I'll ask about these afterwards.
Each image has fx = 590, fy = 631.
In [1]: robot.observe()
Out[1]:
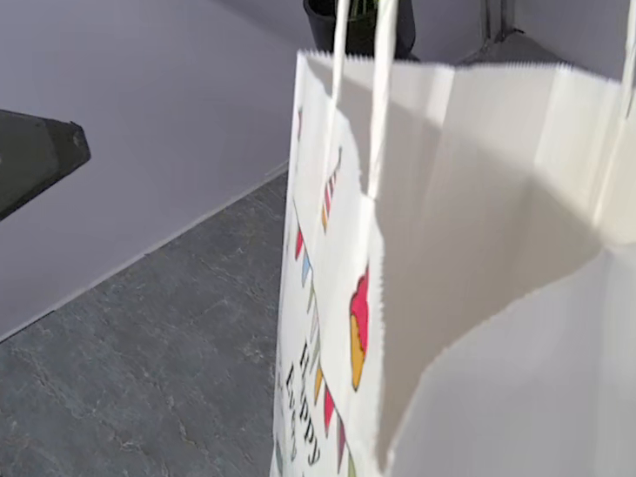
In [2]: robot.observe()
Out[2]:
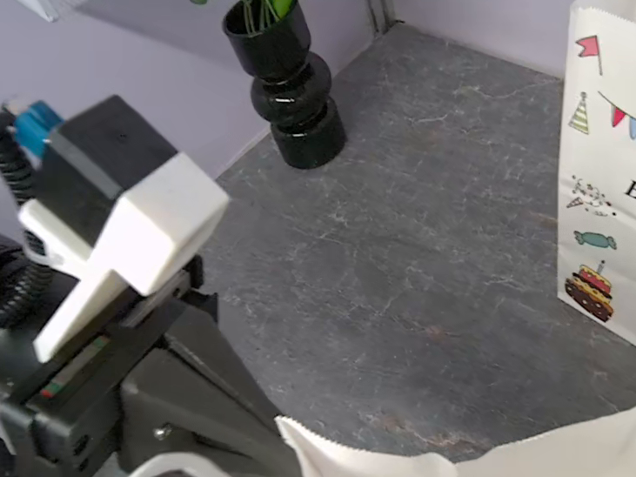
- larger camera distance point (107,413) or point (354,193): point (354,193)
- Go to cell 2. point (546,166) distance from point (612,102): 29.6 centimetres
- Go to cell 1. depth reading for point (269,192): 66.9 centimetres
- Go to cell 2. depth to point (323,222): 72.0 centimetres
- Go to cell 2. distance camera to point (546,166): 66.1 centimetres
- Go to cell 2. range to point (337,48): 93.6 centimetres
